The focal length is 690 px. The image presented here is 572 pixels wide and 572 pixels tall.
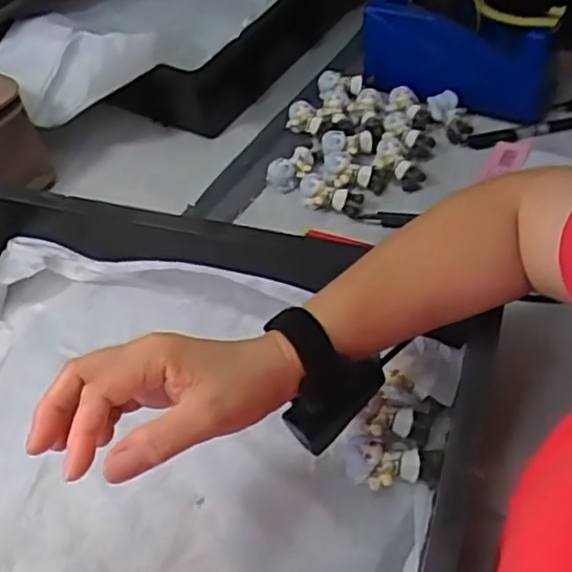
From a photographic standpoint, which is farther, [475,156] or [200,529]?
[475,156]

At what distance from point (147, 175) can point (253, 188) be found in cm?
12.7

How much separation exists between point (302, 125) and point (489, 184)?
10.85 inches

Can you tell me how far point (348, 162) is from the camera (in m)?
0.620

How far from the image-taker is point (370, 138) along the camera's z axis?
2.080 feet

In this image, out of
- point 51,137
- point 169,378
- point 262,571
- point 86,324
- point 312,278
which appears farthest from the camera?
point 51,137

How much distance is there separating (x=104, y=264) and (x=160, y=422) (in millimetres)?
261

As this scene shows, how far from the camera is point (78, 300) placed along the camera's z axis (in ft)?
1.954

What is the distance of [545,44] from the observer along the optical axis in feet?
1.919

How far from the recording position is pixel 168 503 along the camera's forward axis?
475 millimetres

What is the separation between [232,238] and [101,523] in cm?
21.8

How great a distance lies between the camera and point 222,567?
0.447 meters

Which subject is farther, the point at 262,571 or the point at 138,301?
the point at 138,301

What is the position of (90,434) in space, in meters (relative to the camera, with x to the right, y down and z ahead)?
(-0.097, 0.074, 0.347)

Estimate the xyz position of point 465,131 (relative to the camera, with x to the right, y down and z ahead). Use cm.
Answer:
(16.4, -14.1, 62.4)

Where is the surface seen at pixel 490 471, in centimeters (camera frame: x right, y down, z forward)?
(14.0, 12.7, 47.2)

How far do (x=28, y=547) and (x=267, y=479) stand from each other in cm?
16.7

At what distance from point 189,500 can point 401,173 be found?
329 millimetres

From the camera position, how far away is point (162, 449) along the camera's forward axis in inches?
13.73

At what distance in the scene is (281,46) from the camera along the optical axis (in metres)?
0.673

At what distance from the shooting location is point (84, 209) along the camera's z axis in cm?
55.5

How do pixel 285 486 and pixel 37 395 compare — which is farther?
pixel 37 395

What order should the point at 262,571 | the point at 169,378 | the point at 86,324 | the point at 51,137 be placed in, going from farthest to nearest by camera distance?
the point at 51,137 > the point at 86,324 > the point at 262,571 > the point at 169,378
